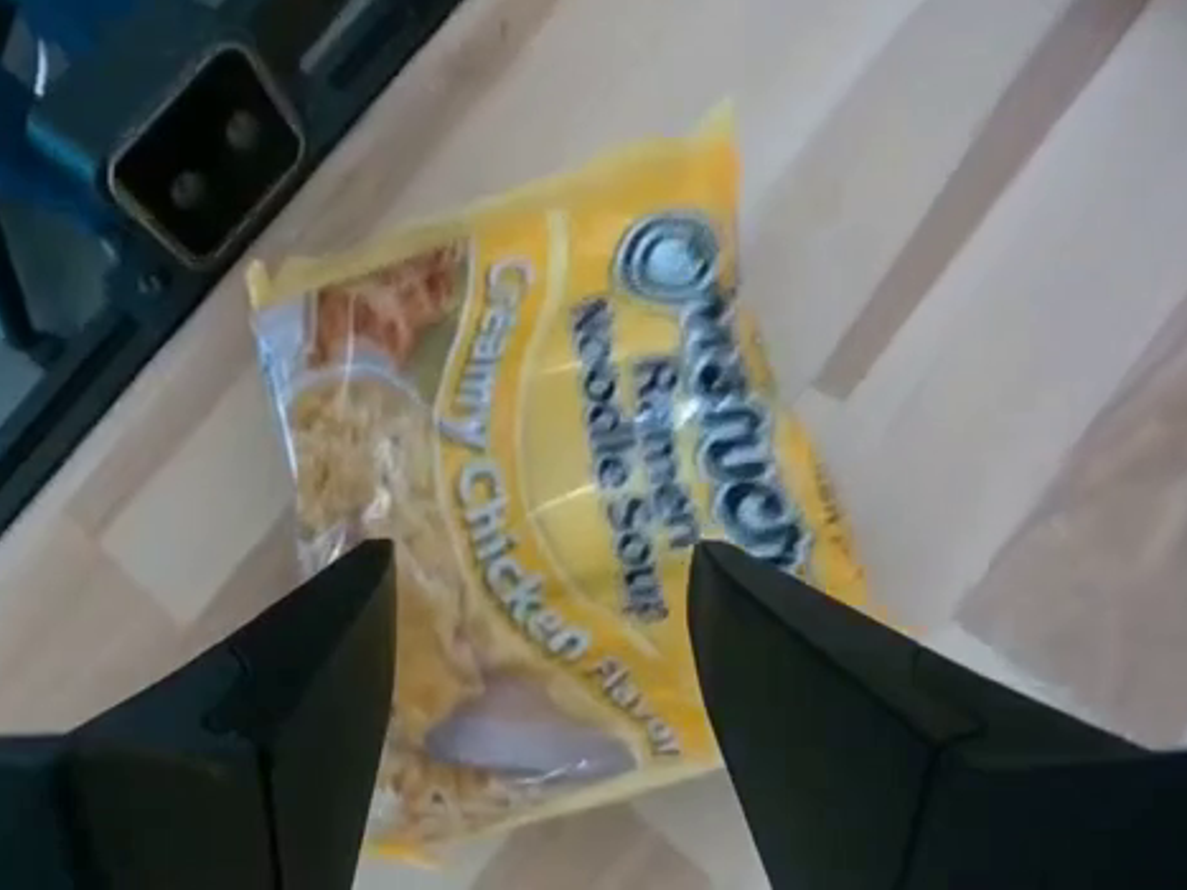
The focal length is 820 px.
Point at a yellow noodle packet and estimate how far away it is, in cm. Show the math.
Pixel: (542, 431)
Opposite edges: (472, 210), (639, 791)
Size in the image = √((639 − 472)² + (791 − 210)²) = 605 px
Real size ≈ 12.1 cm
Distance = focal length × real size ÷ size in the image = 820 × 12.1 ÷ 605 = 16.4 cm
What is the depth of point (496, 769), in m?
0.15
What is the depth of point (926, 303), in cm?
19.0
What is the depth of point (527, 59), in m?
0.22
